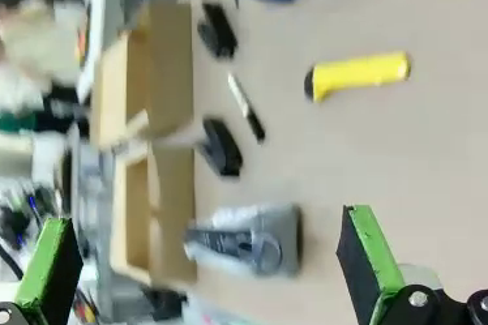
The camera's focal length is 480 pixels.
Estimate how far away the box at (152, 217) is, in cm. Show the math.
Physical size ≈ 24.3 cm
Opposite edges: (152, 146), (152, 285)
Size in the image = 285 - 146 = 139 px
Distance = focal length × physical size / size in the image = 480 × 24.3 / 139 = 83.9 cm
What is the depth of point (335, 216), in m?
0.466
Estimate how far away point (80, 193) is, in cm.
265.9
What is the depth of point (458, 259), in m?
0.310
